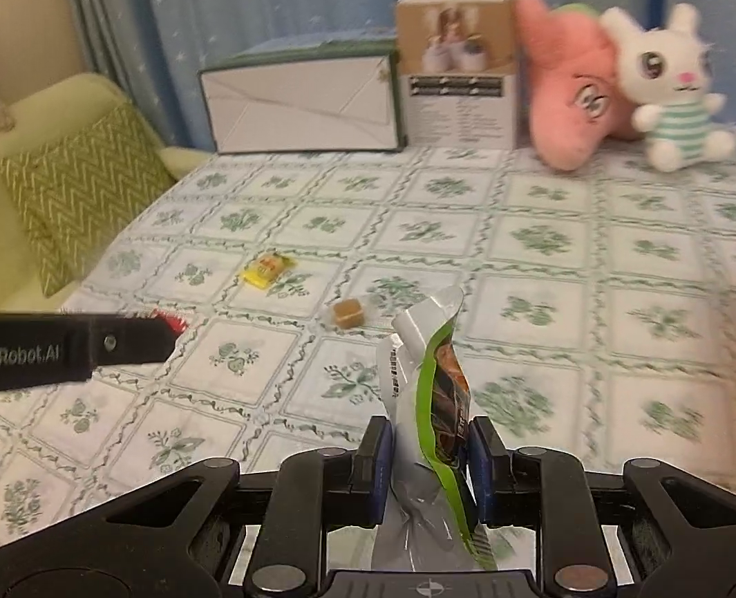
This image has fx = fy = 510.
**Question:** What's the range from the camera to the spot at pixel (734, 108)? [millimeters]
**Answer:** 591mm

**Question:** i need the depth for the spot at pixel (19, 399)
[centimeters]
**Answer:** 38.1cm

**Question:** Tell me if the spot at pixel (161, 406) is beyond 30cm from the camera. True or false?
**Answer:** True

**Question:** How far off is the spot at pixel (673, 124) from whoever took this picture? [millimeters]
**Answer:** 468mm

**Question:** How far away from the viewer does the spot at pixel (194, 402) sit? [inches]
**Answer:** 14.0in

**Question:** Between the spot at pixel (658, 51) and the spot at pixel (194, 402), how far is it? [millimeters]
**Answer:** 554mm

